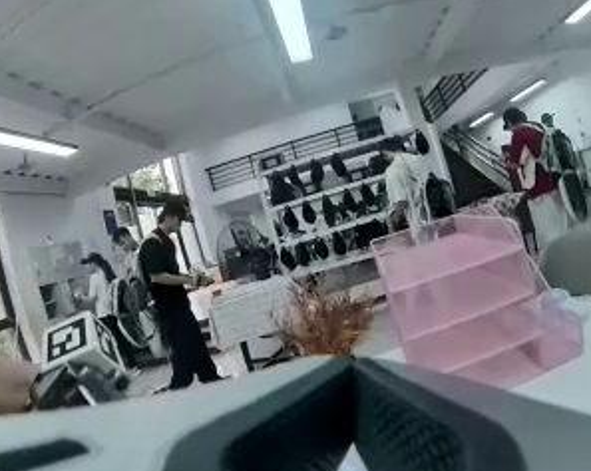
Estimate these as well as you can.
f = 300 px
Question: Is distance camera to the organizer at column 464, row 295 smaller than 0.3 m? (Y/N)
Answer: N.

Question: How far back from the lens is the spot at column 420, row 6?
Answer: 2.24 m.

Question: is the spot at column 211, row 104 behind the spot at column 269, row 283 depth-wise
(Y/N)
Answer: Y.

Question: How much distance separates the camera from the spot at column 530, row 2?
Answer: 2.11 m.

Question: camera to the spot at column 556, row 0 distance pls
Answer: 2.02 m.

